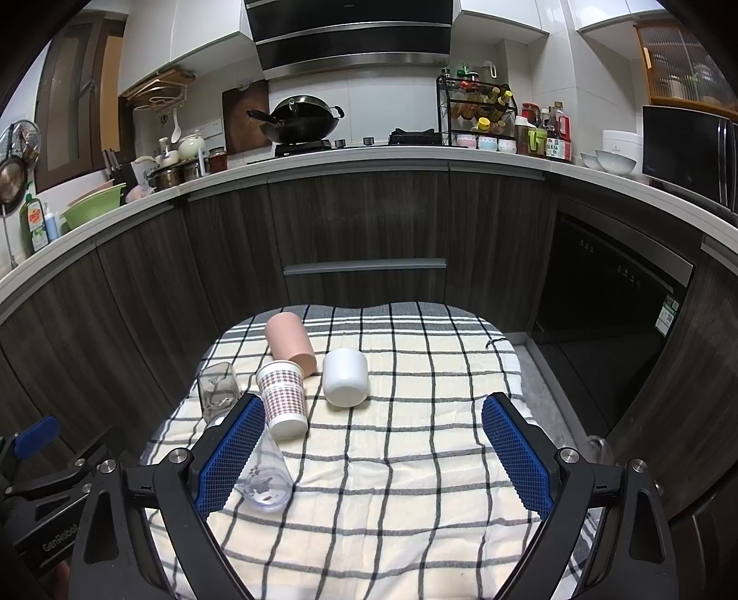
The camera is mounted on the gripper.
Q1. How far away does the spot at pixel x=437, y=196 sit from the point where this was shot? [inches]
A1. 33.6 in

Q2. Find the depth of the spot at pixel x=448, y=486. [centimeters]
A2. 28.3 cm

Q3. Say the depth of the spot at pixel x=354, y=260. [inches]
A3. 38.9 in

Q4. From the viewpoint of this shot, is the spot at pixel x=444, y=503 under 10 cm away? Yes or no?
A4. No

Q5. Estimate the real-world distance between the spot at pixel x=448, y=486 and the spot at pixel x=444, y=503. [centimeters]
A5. 2.4 cm

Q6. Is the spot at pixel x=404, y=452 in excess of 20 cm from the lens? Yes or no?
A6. Yes

